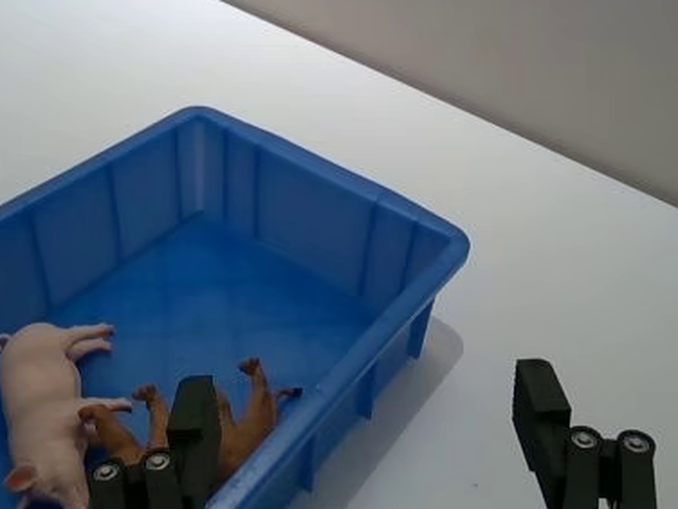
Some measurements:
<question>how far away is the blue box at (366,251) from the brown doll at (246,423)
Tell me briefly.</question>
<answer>Looks like 11.1 centimetres.</answer>
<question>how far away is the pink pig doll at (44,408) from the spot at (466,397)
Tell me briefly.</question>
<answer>Looks like 19.5 centimetres.</answer>
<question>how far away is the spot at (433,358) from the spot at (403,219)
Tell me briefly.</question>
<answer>Looks like 7.8 centimetres.</answer>
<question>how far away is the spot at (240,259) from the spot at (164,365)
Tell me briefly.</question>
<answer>Looks like 8.2 centimetres.</answer>
